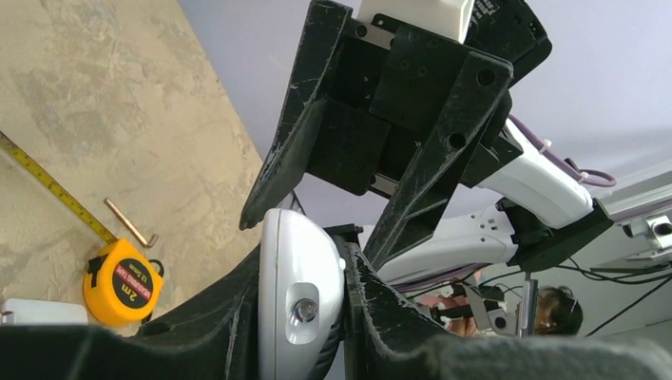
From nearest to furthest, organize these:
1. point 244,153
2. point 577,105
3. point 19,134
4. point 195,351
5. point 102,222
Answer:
point 195,351 < point 19,134 < point 102,222 < point 244,153 < point 577,105

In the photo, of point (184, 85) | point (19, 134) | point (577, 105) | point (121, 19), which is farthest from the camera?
point (577, 105)

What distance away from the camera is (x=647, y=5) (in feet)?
2.212

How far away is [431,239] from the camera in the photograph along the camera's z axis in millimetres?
511

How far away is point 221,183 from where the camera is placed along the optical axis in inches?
21.96

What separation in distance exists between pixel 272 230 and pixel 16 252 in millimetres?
255

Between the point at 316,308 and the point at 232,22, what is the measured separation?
705mm

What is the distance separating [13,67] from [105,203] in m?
0.123

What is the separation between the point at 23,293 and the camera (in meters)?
0.254

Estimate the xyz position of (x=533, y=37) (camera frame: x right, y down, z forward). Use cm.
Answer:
(12.8, -9.9, 26.2)

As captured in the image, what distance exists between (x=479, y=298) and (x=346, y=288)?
2.680 feet

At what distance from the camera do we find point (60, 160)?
317mm

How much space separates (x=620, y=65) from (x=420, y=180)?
0.736 m

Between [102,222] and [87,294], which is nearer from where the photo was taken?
[87,294]

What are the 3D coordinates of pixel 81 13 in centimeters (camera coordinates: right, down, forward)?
(-25.7, -17.8, 40.2)

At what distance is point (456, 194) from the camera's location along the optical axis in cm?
79.4

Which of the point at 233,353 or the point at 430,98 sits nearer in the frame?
the point at 233,353

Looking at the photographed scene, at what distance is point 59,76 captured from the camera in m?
0.345

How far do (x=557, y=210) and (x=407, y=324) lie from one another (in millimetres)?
426

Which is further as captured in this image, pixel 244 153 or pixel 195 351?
pixel 244 153

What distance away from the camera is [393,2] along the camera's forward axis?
0.212m

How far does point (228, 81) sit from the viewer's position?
73.7cm

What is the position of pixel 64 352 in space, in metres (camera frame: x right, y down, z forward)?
(-0.021, 0.013, 0.032)
